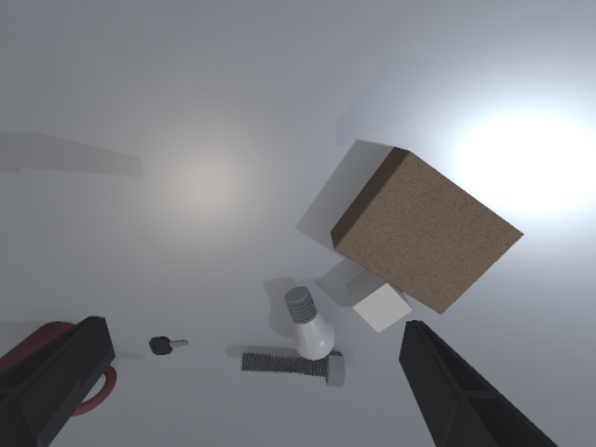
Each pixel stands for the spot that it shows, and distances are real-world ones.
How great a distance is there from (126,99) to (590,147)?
0.393 metres

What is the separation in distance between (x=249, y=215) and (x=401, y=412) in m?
0.315

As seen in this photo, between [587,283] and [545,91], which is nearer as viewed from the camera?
[545,91]

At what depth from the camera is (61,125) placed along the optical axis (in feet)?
0.785

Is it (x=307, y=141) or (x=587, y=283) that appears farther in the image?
(x=587, y=283)

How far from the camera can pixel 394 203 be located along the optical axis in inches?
8.47

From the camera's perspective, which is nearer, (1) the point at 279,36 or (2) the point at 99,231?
(1) the point at 279,36

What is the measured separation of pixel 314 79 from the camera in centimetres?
22.2

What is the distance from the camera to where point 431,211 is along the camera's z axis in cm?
21.7

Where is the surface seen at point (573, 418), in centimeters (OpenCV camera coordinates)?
(34.4, 24.4, 34.7)

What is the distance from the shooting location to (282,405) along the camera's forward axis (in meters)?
0.351

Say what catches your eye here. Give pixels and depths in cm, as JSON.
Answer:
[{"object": "box", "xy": [421, 232], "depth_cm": 22.3}, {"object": "key", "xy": [164, 345], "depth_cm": 31.7}, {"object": "bulb", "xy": [309, 325], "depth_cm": 26.3}, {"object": "block", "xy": [377, 300], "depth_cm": 24.8}, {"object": "bolt", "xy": [312, 367], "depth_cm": 30.1}]

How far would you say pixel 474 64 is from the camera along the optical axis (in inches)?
8.50

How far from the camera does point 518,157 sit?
23.9cm

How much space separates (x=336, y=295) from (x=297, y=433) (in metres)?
0.222

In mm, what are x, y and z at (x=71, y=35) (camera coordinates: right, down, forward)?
(-176, -146, 216)

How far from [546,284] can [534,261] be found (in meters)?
0.033

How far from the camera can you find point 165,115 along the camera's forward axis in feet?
0.770
